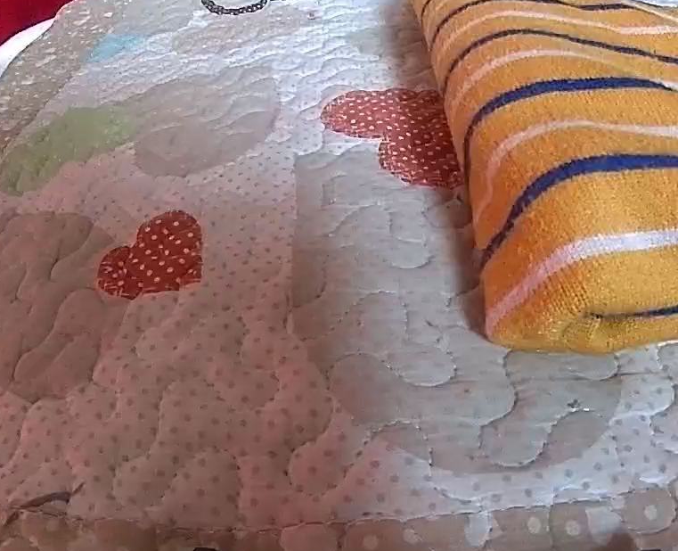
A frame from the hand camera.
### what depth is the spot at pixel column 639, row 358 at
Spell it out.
Fourteen centimetres

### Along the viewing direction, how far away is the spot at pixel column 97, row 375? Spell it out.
Fifteen centimetres

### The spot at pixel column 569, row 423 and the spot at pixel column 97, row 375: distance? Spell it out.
Thirteen centimetres

